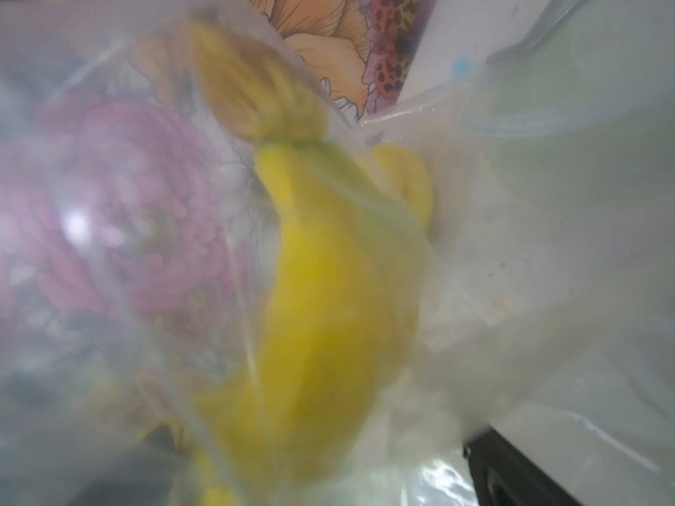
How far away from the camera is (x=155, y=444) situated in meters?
0.183

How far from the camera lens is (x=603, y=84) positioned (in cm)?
20.6

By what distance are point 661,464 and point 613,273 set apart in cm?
8.5

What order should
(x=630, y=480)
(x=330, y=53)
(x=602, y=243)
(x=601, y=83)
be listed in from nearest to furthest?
1. (x=630, y=480)
2. (x=602, y=243)
3. (x=601, y=83)
4. (x=330, y=53)

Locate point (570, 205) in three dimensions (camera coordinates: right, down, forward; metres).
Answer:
(0.150, -0.028, 0.201)

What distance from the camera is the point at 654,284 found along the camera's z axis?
0.156m

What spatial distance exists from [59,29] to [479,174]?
0.560m

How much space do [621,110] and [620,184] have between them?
0.046 meters

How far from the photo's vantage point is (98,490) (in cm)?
6.8

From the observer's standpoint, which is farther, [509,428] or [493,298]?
[493,298]

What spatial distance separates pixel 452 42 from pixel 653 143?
27.5 centimetres

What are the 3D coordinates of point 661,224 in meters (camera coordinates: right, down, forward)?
(0.165, -0.013, 0.161)

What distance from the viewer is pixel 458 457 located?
213 millimetres

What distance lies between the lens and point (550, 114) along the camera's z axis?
233 millimetres

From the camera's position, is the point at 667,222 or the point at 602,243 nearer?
the point at 667,222

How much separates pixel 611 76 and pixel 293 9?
39.5 cm

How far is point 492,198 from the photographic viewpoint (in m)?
0.256

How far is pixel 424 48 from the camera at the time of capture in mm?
437

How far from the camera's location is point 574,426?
0.543ft

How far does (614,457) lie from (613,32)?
24.1 centimetres

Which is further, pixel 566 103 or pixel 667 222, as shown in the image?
pixel 566 103

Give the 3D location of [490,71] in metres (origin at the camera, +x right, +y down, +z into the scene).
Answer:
(0.148, -0.164, 0.304)

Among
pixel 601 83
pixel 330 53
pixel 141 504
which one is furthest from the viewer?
pixel 330 53
